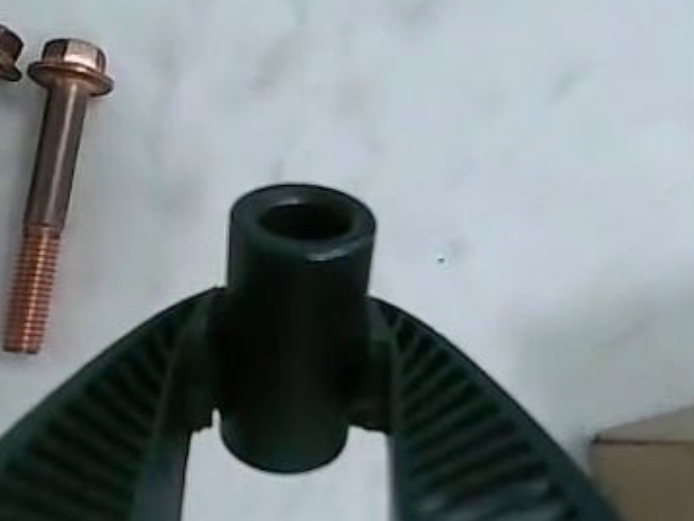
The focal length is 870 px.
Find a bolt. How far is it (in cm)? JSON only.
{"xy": [45, 191], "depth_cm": 20.2}
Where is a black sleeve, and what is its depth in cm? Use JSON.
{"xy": [298, 269], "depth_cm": 11.3}
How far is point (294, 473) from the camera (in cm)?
12.9
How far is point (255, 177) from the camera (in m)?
0.22
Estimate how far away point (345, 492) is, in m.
0.20
